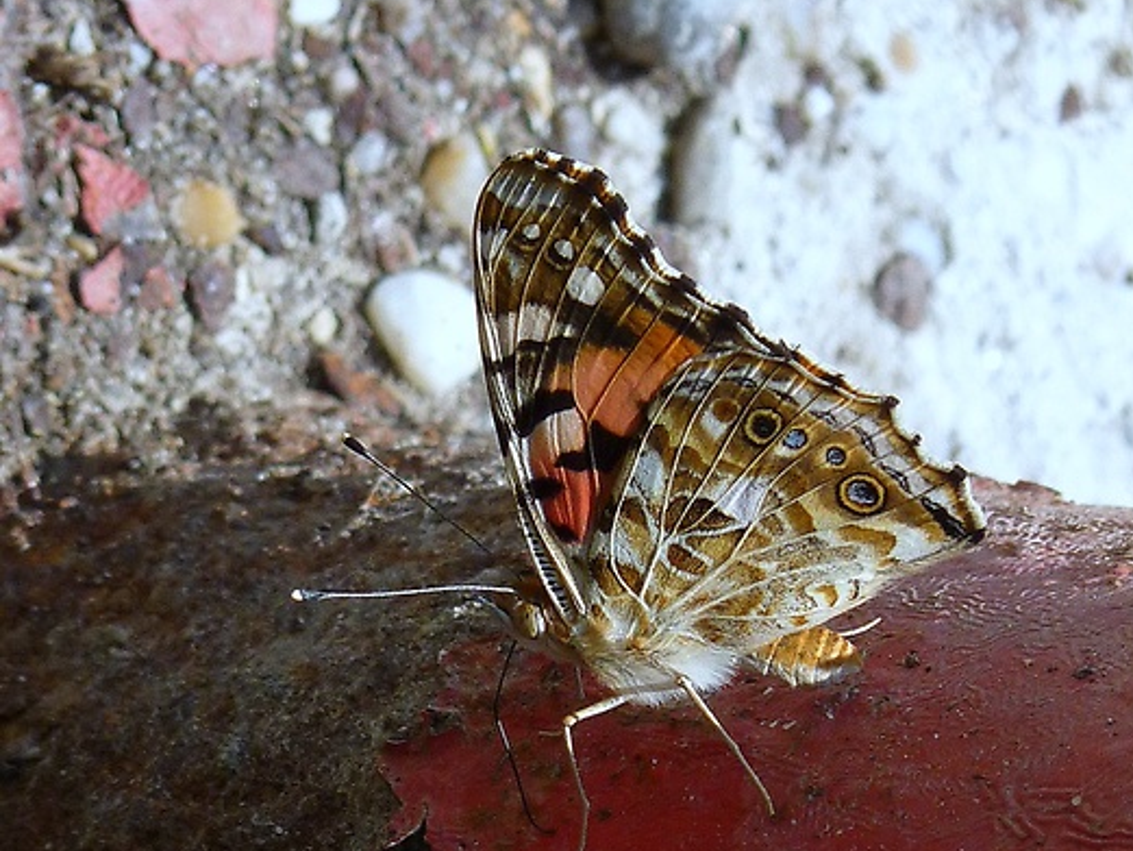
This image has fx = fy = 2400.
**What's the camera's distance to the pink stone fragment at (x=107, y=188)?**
0.183 m, roughly.

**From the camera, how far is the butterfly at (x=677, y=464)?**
That's 0.145 m.

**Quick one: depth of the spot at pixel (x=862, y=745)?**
Roughly 0.134 m.

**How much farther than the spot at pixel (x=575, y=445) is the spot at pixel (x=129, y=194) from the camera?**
The gap is 0.038 m.

